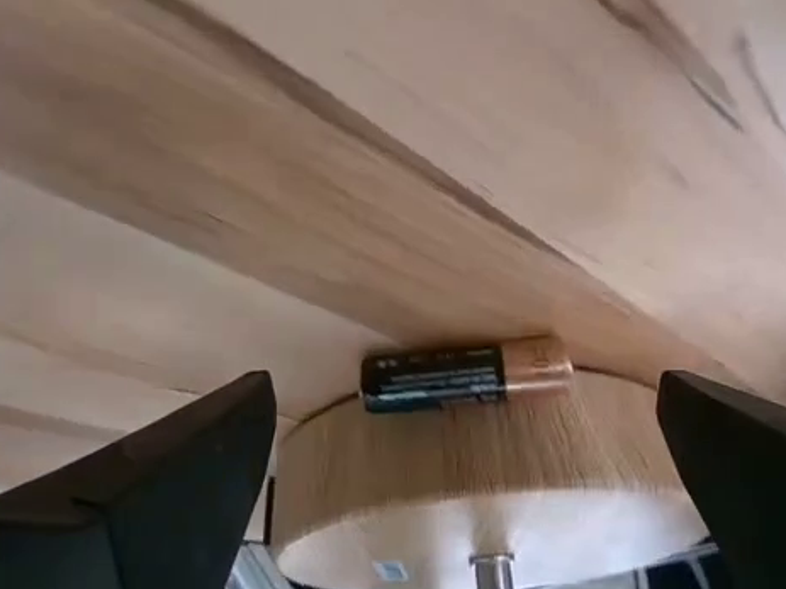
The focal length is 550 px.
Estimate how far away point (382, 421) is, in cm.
14.8
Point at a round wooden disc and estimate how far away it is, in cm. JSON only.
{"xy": [535, 477], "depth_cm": 13.4}
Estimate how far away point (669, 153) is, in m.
0.094
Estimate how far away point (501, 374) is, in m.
0.133
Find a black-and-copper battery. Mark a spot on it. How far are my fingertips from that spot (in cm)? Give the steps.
Where the fingertips would meet: at (477, 391), depth: about 10.9 cm
Black-and-copper battery: at (477, 374), depth: about 13.3 cm
Forward = object depth - fingertip depth = 13.3 - 10.9 = 2.4 cm
Right of the fingertips: about 0.2 cm
Down from the fingertips: about 0.0 cm
Straight-line distance = sqrt(forward^2 + right^2 + down^2) = sqrt(2.4^2 + 0.2^2 + 0.0^2) = 2.4 cm
